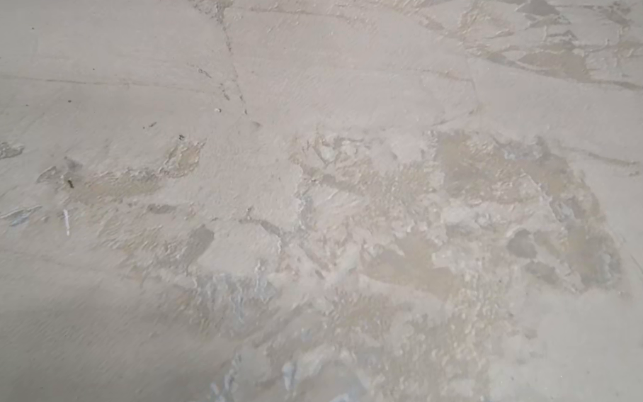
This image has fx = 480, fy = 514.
what is distance of the point at (134, 205) to the camera
=> Looks like 195 mm.
Seen from the camera, which is farther off, the point at (462, 58) or the point at (124, 79)?
=> I'd go with the point at (462, 58).
How far into the scene is the point at (367, 389), counting from the camera?
=> It's 178 mm away.
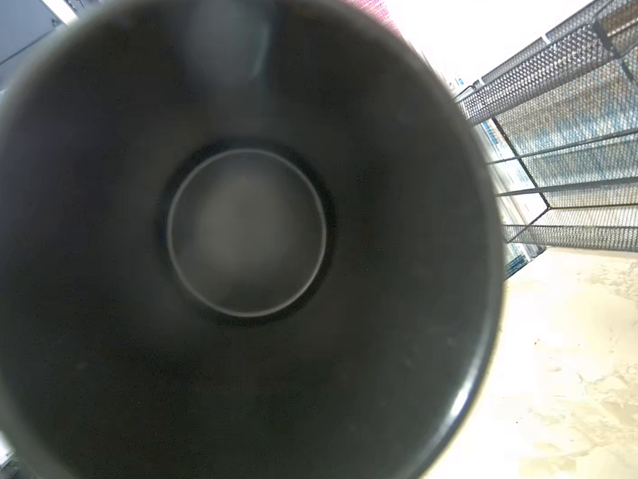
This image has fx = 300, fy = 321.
what is distance of the point at (512, 222) to the camera
=> Looks like 783 mm.
Seen from the camera, which is farther off, the point at (612, 130) or the point at (616, 427)?
=> I'd go with the point at (612, 130).
How far into the scene is the point at (534, 127), counting from the camera?
=> It's 635 mm away.
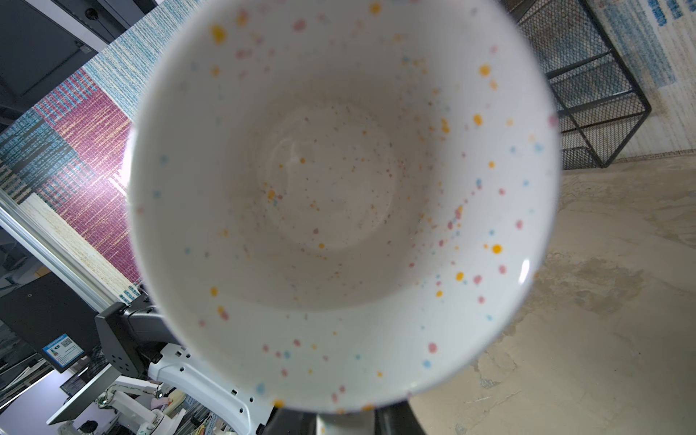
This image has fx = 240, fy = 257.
what is distance of the point at (611, 294) to the camera
=> Looks like 320 mm.
Seen from the camera, which is farther off, the point at (551, 402) or the point at (334, 385)?
=> I'd go with the point at (551, 402).
How far into the scene is the point at (173, 347), counting from the camera?
=> It's 388 mm away.
